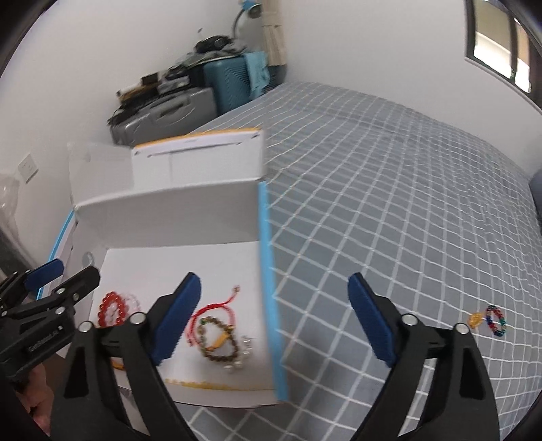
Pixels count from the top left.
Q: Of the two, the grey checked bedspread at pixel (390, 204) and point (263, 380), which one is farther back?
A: grey checked bedspread at pixel (390, 204)
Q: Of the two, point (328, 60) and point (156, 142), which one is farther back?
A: point (328, 60)
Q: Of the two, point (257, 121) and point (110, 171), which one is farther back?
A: point (257, 121)
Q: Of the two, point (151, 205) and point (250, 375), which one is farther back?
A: point (151, 205)
